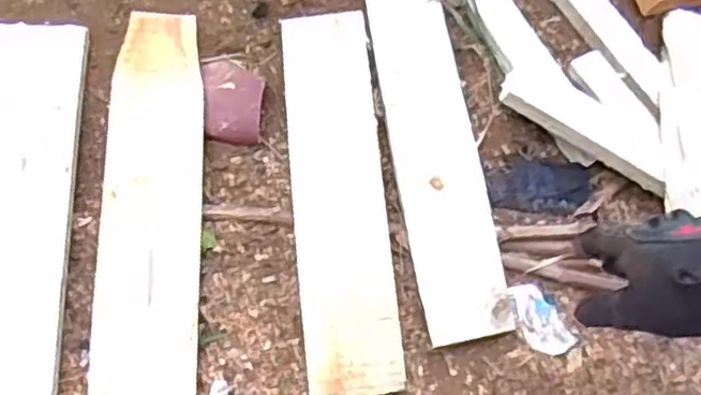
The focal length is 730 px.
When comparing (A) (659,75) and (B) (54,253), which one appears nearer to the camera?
(B) (54,253)

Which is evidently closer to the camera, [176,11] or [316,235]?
[316,235]

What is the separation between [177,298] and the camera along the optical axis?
0.652 m

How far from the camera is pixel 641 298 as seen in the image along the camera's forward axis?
1.693 ft

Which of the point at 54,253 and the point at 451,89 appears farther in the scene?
the point at 451,89

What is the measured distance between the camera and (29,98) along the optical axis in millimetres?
701

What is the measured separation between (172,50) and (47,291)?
267 mm

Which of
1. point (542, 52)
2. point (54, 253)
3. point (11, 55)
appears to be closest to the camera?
point (54, 253)

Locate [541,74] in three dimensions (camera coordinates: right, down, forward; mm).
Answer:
(212, -136, 818)

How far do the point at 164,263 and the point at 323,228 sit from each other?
15.0 cm

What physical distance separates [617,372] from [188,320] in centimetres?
40.9

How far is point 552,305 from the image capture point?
740mm

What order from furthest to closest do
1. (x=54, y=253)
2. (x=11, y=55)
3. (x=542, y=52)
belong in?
(x=542, y=52) → (x=11, y=55) → (x=54, y=253)

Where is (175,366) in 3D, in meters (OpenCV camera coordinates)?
(-0.153, 0.147, 0.634)

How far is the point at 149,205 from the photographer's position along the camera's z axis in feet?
2.222

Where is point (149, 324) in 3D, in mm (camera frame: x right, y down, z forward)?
(-176, 111, 639)

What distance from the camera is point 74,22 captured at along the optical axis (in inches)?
30.21

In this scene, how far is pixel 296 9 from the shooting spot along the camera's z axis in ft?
2.639

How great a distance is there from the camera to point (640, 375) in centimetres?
71.0

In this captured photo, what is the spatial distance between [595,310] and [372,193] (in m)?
0.242

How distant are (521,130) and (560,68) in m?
0.090

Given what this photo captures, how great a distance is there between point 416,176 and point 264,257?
0.171 metres

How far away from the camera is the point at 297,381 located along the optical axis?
65.1 cm
